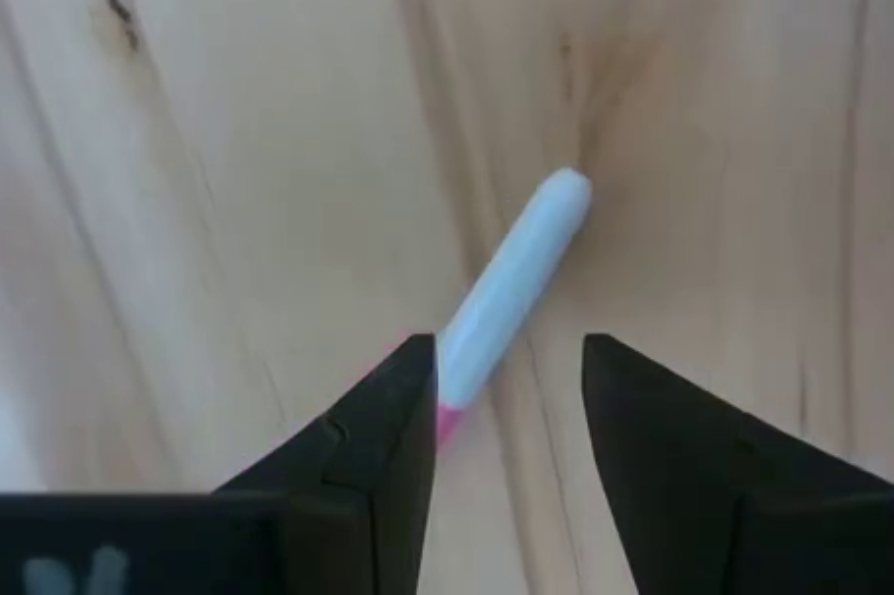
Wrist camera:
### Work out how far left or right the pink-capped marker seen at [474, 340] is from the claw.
Left: 0.5 cm.

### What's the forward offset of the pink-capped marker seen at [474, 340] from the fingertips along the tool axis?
1.4 cm.

